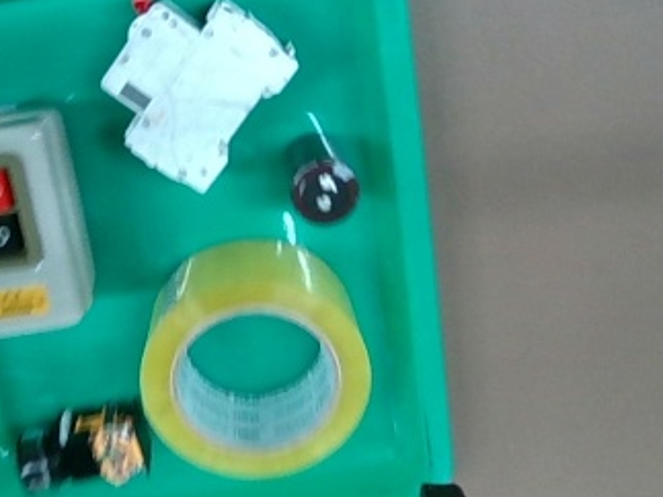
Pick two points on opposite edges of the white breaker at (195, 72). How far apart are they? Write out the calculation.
True span ≈ 7.9 cm
Edges: (133, 155), (242, 10)
Apparent span = sqrt((242 - 133)^2 + (155 - 10)^2) = 181 px
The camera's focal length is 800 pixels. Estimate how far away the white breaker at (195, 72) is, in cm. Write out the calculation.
Distance from the camera = focal length * true span / apparent span = 800 * 7.9 / 181 = 34.9 cm
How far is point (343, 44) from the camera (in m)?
0.376
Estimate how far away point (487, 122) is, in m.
0.391
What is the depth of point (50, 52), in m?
0.374
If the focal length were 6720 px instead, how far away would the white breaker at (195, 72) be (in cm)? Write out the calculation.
Distance from the camera = focal length * true span / apparent span = 6720 * 7.9 / 181 = 293.3 cm
